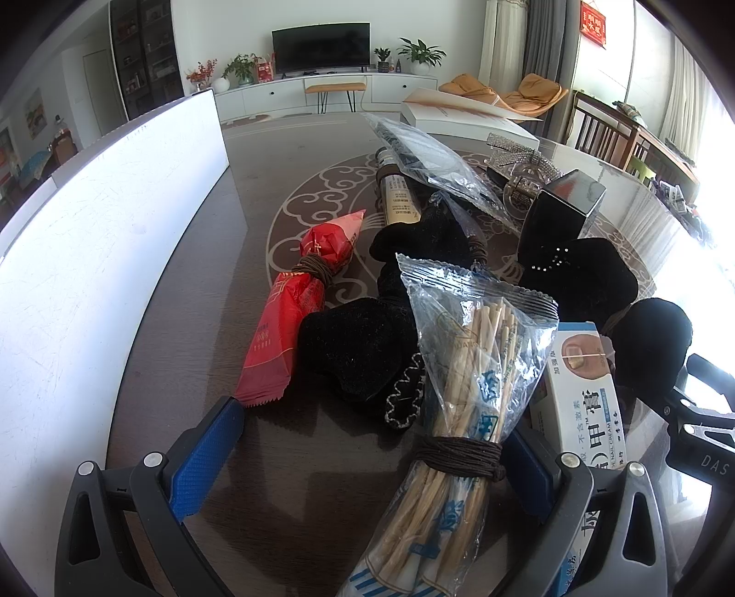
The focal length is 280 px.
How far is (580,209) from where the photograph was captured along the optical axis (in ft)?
0.37

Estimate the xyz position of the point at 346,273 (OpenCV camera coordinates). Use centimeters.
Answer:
(-0.8, -2.5, 15.9)

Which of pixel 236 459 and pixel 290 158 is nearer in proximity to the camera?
pixel 236 459

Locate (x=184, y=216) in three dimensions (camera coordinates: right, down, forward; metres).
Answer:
(-0.143, -0.083, 0.188)

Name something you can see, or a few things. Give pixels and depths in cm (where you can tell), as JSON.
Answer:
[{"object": "black box", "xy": [558, 216], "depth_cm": 12.3}, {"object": "nail-cream box", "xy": [584, 391], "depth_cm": 8.6}, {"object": "red packet", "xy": [294, 317], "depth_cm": 11.3}, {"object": "clear plastic bag", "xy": [432, 160]}, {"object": "white panel", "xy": [92, 257]}]

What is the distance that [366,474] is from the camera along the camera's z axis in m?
0.10

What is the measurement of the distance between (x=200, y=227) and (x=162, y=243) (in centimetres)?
4.1

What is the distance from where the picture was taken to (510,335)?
3.15 inches

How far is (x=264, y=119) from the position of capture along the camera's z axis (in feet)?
6.17

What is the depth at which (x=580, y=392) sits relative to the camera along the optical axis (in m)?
0.09

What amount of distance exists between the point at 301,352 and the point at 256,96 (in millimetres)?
2839

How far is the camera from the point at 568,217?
118mm

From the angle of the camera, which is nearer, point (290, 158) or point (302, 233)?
point (302, 233)

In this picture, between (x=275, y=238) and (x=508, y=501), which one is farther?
(x=275, y=238)

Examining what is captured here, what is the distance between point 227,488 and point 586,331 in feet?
0.57

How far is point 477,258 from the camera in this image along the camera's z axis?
130 millimetres

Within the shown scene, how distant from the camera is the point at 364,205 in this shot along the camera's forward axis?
20.1cm

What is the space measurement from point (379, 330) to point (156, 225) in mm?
171
